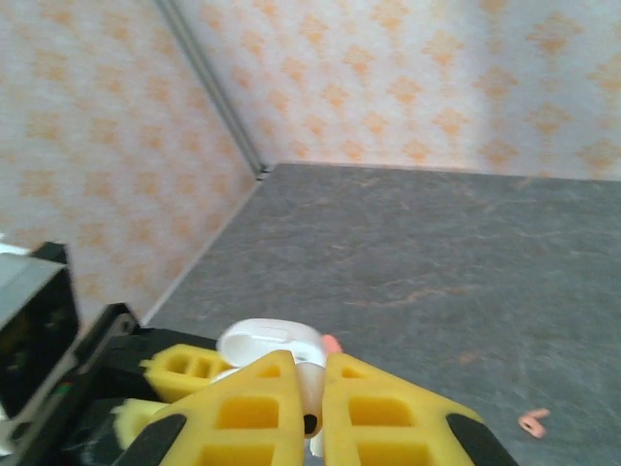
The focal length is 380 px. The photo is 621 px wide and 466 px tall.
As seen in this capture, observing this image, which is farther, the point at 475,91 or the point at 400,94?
the point at 400,94

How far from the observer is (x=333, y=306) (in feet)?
1.913

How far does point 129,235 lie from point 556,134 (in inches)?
30.42

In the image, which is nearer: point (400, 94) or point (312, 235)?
point (400, 94)

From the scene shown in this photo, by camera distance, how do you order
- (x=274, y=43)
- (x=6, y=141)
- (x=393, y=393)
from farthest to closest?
(x=274, y=43), (x=6, y=141), (x=393, y=393)

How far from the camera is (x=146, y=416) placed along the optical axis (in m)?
0.148

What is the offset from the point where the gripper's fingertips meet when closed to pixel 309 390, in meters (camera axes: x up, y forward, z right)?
(-0.004, -0.001, -0.002)

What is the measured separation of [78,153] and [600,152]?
842mm

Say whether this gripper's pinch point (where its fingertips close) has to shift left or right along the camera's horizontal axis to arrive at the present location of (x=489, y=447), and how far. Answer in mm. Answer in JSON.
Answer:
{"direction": "right", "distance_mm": 25}

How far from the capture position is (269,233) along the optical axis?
762 mm

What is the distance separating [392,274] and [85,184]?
557mm

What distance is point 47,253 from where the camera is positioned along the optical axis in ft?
0.490

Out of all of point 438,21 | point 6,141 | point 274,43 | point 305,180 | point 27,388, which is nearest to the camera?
point 27,388

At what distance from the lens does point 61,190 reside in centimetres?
64.3

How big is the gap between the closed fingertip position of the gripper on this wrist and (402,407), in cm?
2.8

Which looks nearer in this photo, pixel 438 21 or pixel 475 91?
pixel 438 21

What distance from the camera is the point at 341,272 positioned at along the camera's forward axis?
0.625 m

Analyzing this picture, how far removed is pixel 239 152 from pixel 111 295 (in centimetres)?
43.9

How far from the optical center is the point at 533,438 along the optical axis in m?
0.381

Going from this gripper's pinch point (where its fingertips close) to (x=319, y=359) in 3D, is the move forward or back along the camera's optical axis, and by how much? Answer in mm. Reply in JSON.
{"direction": "forward", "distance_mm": 61}

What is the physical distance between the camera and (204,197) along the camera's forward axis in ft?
2.905

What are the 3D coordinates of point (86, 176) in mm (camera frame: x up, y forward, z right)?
(96, 673, -407)

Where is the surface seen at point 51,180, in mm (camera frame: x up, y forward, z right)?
(83, 629, -439)

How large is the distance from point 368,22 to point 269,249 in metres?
0.424

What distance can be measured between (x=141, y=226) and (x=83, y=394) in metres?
0.670

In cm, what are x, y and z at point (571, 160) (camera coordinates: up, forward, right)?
(10.8, 58.6, 40.0)

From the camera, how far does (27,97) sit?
588mm
